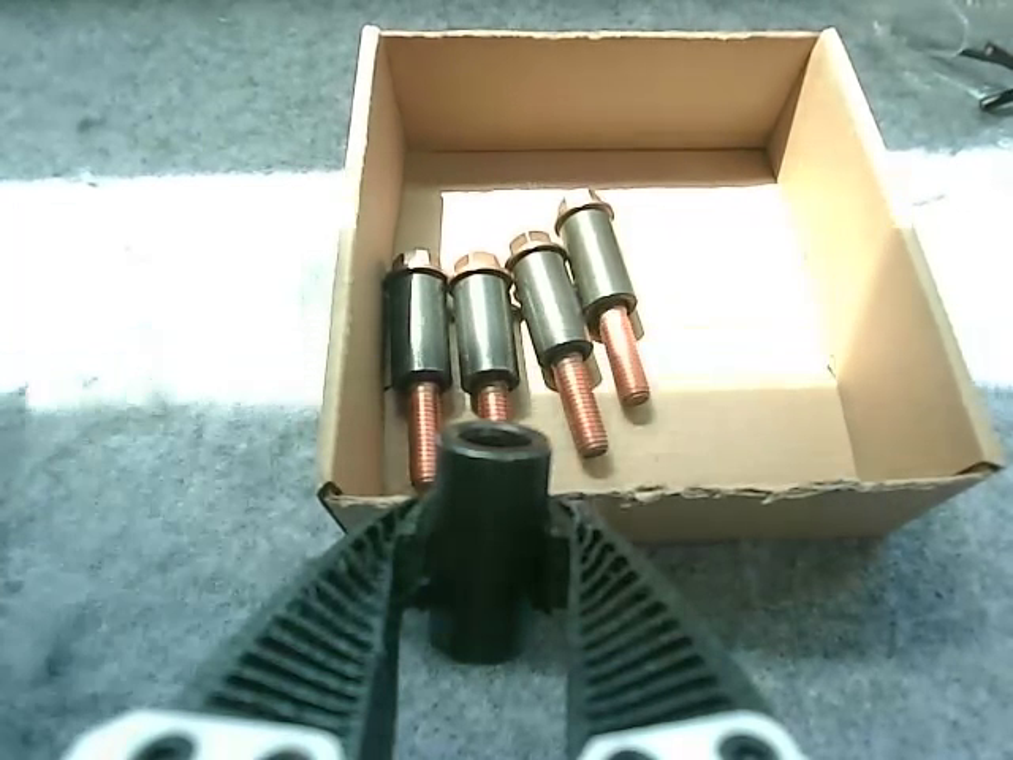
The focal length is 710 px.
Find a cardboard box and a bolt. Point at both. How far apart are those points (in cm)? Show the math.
Cardboard box: pixel (814, 410), depth ≈ 22.0 cm
Bolt: pixel (546, 296), depth ≈ 21.8 cm
Gap across the image ≈ 8.9 cm
Depth gap = 22.0 - 21.8 = 0.2 cm
Straight-line distance = sqrt(gap across the image^2 + depth gap^2) = sqrt(8.9^2 + 0.2^2) = 8.9 cm
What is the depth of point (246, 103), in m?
0.28
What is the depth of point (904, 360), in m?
0.19
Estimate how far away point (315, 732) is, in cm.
7.6
